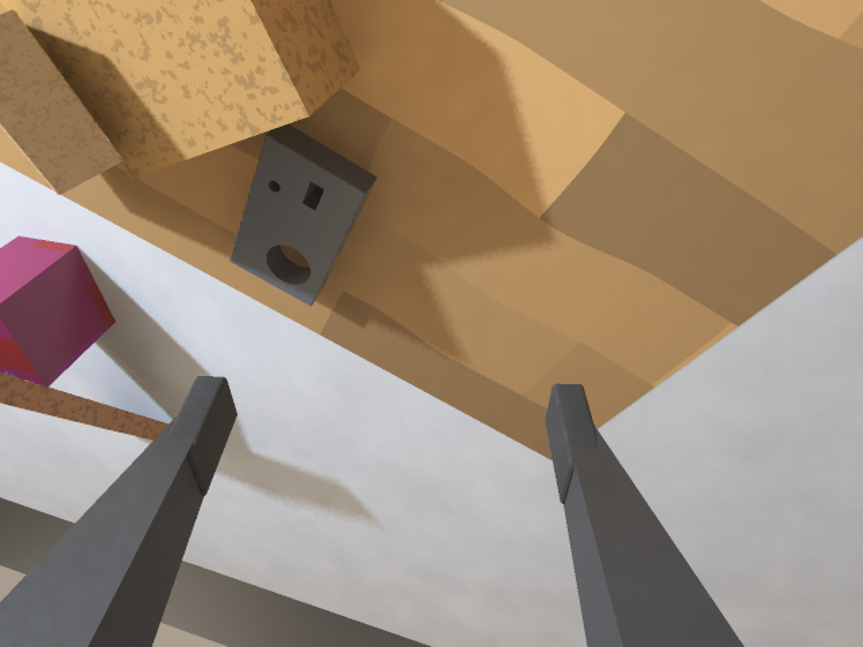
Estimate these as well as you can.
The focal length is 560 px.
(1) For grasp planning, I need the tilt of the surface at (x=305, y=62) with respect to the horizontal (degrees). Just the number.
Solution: 90
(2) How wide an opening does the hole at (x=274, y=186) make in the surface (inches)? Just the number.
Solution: 0.2
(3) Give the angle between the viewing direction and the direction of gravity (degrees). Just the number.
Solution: 44
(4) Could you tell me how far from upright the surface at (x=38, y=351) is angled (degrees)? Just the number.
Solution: 0
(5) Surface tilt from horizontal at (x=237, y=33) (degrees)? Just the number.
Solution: 0
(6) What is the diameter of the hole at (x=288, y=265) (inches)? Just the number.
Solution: 0.9
